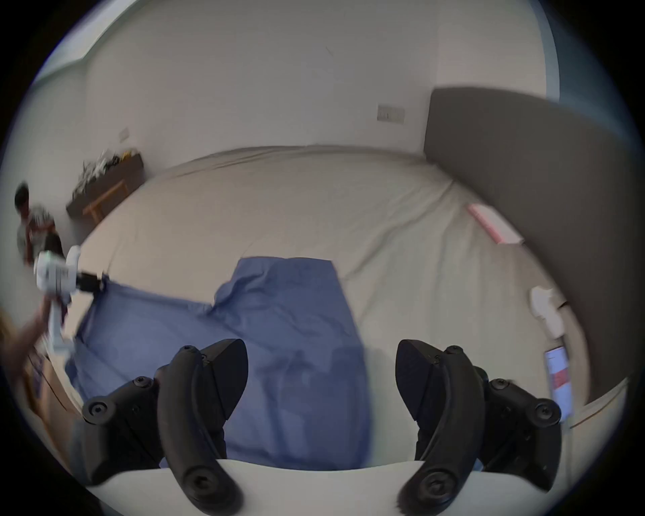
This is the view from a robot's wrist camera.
Could you estimate how far the spot at pixel (350, 293) is from the camera? (in m)
around 0.292 m

What distance separates the spot at pixel (277, 224) from the spot at pixel (287, 362)? (in m)
around 0.305 m

Tell which is farther away: the spot at pixel (168, 172) or the spot at pixel (312, 398).
the spot at pixel (168, 172)

How far away from the viewer does the spot at pixel (287, 362) sit? (in m)
around 0.215 m

